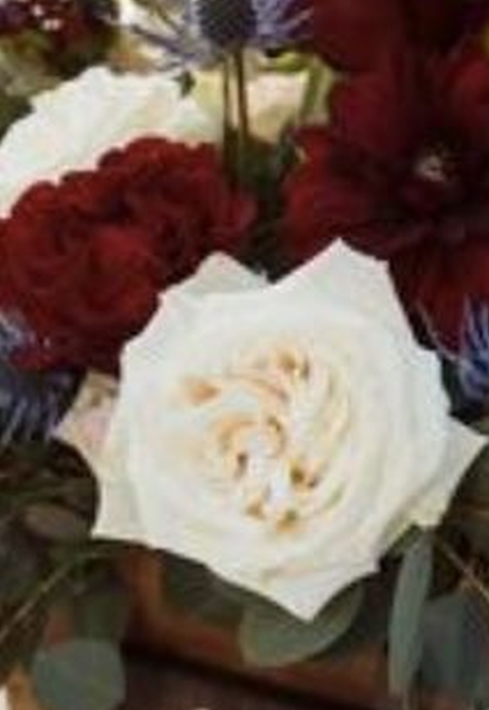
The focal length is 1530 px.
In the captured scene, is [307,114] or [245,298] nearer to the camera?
[245,298]

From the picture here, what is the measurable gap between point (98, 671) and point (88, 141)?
173 mm

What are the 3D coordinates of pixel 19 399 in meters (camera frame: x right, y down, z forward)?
(-0.07, 0.01, 0.51)

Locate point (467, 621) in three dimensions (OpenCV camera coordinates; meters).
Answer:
(0.06, 0.08, 0.43)

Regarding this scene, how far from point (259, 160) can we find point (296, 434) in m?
0.15

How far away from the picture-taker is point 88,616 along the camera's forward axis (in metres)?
0.53

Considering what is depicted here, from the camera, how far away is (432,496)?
416mm

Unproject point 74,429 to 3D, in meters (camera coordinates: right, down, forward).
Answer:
(-0.05, 0.02, 0.49)

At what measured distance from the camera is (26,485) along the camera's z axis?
524 mm

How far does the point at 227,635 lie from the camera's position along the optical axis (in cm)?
56

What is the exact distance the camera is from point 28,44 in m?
0.65

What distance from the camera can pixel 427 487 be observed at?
1.36ft

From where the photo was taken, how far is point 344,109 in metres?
0.46

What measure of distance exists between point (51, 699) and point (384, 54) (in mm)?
233

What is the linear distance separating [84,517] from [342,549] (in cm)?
13

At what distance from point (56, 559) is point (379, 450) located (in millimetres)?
157

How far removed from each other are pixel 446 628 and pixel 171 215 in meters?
0.15

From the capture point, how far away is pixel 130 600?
550mm

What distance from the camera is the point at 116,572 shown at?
0.55m

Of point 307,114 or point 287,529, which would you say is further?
point 307,114

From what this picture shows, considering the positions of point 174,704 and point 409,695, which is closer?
point 409,695
